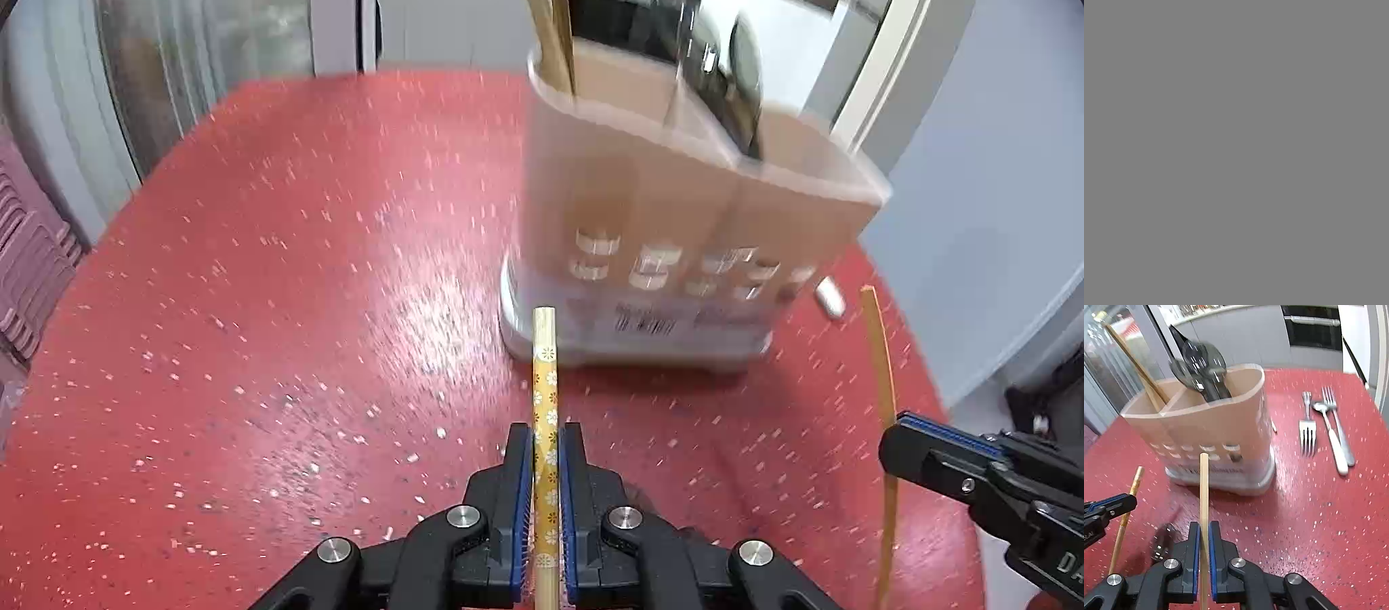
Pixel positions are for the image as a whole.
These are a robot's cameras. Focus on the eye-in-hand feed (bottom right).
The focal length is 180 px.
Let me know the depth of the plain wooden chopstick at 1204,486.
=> 12.1cm
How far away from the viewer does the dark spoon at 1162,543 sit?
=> 19.7cm
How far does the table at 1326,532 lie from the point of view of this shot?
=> 17.2cm
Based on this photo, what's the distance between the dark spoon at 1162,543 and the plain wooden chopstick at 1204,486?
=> 13.4cm
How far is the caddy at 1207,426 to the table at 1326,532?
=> 16.6cm
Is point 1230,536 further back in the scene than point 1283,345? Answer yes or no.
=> no
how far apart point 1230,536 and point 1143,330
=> 67.5cm
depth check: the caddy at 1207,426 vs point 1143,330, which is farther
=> point 1143,330
